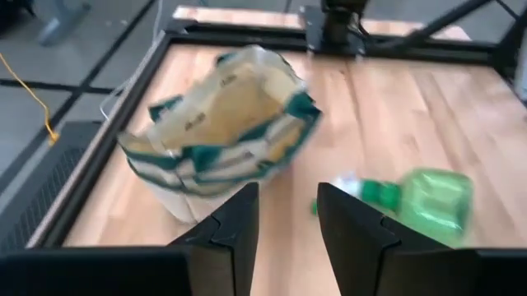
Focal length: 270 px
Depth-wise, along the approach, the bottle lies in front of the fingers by 166 millimetres.
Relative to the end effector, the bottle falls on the right.
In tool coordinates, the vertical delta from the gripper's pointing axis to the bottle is 102 millimetres down.
